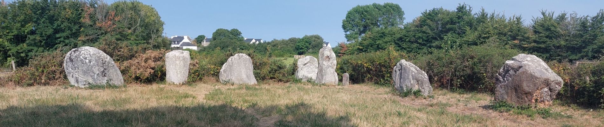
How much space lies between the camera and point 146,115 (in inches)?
290

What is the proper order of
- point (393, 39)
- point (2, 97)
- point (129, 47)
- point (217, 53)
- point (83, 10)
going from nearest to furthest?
point (2, 97) → point (129, 47) → point (217, 53) → point (83, 10) → point (393, 39)

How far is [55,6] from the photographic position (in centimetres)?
2564

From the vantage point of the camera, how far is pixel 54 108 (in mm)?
8312

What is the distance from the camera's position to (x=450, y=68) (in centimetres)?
1345

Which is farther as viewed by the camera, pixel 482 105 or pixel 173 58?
pixel 173 58

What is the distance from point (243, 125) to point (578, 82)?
7971 millimetres

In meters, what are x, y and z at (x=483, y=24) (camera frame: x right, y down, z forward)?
(11.23, -2.40, 24.73)

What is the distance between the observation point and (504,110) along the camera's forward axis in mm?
8484

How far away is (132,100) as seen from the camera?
933 cm

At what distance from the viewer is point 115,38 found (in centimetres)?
2492

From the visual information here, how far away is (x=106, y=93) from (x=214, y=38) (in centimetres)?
6810

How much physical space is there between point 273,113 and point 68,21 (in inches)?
911

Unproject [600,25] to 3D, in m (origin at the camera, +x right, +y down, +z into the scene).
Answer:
(14.43, -1.82, 19.30)

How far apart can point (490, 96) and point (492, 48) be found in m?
3.18

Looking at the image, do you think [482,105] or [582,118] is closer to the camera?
[582,118]

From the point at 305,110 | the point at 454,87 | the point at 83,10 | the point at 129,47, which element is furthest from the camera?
the point at 83,10

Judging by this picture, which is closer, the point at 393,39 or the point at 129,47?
the point at 129,47

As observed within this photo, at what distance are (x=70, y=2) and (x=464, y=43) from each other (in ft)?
83.2

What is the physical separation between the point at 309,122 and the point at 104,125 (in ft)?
11.3

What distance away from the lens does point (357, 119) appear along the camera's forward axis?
744 centimetres

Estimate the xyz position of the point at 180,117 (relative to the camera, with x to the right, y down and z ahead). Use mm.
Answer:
(-2190, 982, 7180)

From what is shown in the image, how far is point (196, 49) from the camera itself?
75.1 m
